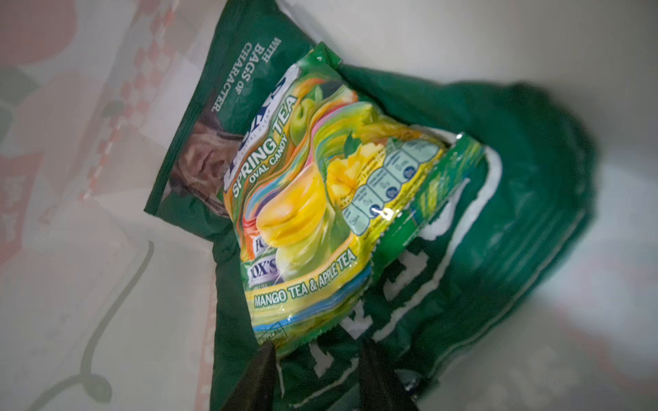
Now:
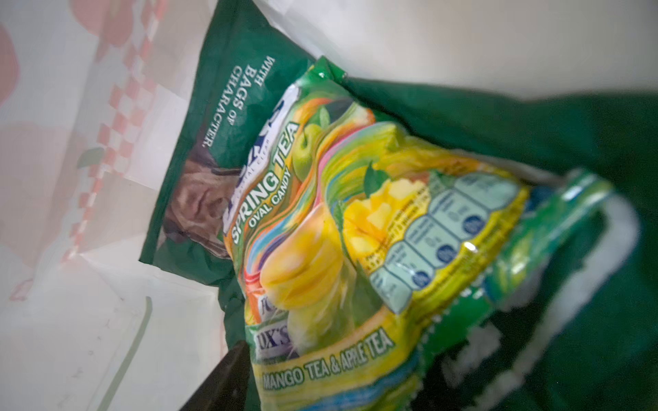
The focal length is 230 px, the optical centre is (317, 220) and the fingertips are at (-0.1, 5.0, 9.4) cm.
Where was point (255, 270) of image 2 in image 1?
[252, 217]
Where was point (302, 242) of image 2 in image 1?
[293, 194]
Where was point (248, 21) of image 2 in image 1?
[261, 4]
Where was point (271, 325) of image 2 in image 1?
[263, 258]
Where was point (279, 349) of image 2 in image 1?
[268, 276]
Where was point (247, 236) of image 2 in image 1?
[246, 190]
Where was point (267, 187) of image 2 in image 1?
[266, 150]
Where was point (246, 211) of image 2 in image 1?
[247, 170]
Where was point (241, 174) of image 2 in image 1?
[243, 139]
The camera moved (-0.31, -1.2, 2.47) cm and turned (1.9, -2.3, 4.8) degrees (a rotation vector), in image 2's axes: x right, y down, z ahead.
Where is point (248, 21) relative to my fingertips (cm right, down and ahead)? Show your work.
Same point in image 1: (261, 4)
Lens distortion: small, but non-square pixels can throw off triangulation
Depth ≈ 11.4 cm
Right of the camera ≈ -3.4 cm
Down from the camera ≈ -9.3 cm
From the fingertips = (right, down, depth) − fingertips = (-3.4, -9.3, 11.4) − (-0.1, 5.0, 9.4) = (-3.3, -14.3, 2.0) cm
Between the fingers? no
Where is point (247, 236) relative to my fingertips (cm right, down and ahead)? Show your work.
Same point in image 1: (246, 190)
Lens distortion: small, but non-square pixels can throw off triangulation
Depth ≈ 11.7 cm
Right of the camera = (x − centre x) × depth / focal length = (247 − 317) × 11.7 / 230 = -3.6 cm
Down from the camera = (y − centre y) × depth / focal length = (236 − 220) × 11.7 / 230 = 0.8 cm
From the fingertips = (right, down, depth) − fingertips = (-3.6, 0.8, 11.7) − (-0.1, 5.0, 9.4) = (-3.5, -4.2, 2.3) cm
Between the fingers? no
